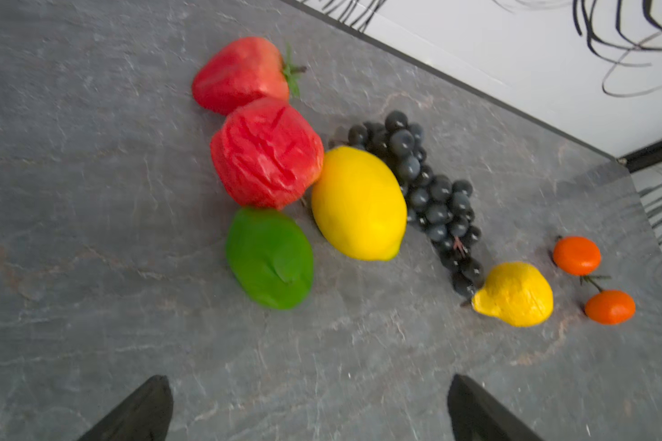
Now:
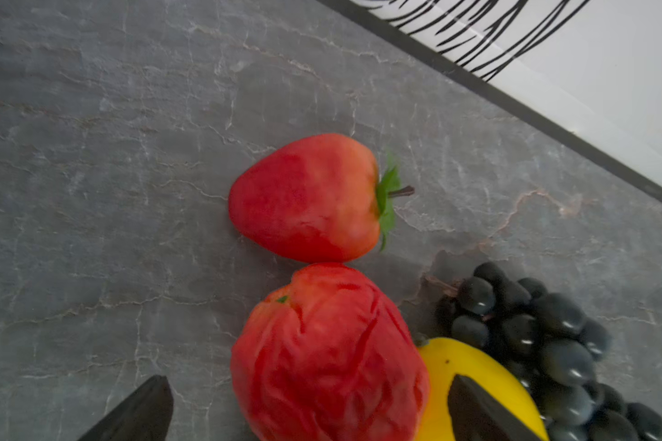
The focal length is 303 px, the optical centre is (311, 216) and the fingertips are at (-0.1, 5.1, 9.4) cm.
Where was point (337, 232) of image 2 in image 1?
[262, 84]
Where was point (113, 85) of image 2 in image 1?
[100, 25]
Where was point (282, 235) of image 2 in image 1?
[228, 95]
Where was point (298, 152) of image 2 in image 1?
[230, 47]
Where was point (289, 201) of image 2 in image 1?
[230, 72]
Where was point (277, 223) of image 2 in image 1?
[224, 89]
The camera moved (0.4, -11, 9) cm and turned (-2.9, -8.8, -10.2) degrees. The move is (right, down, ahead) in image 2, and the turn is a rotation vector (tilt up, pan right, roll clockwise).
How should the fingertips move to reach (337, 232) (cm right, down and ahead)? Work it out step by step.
Match in image 1: (262, 84)
Lens distortion: small, but non-square pixels can throw off triangulation
Depth: about 12.9 cm
Right of the camera = (x - centre x) * depth / focal length = (337 - 311) * 12.9 / 303 = 1.1 cm
Down from the camera = (y - centre y) * depth / focal length = (232 - 216) * 12.9 / 303 = 0.7 cm
Offset = (right, down, depth) - fingertips = (1.1, 0.7, 12.9) - (-0.1, 5.1, 9.4) = (1.2, -4.4, 3.5) cm
If I closed now, would that point be between the fingertips? no
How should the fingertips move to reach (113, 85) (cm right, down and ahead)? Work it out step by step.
Match in image 1: (100, 25)
Lens distortion: small, but non-square pixels can throw off triangulation
Depth: about 15.5 cm
Right of the camera: about -10.1 cm
Down from the camera: about -6.3 cm
Offset = (right, down, depth) - fingertips = (-10.1, -6.3, 15.5) - (-0.1, 5.1, 9.4) = (-10.0, -11.4, 6.1) cm
If I closed now, would that point be between the fingertips? no
